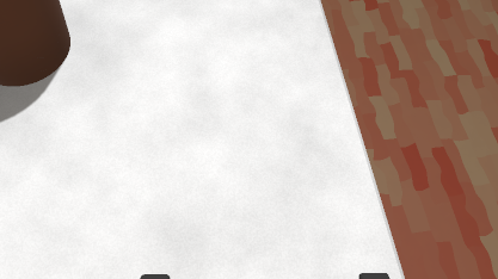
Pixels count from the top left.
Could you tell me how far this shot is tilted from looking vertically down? 25°
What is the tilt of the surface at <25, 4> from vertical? 8°
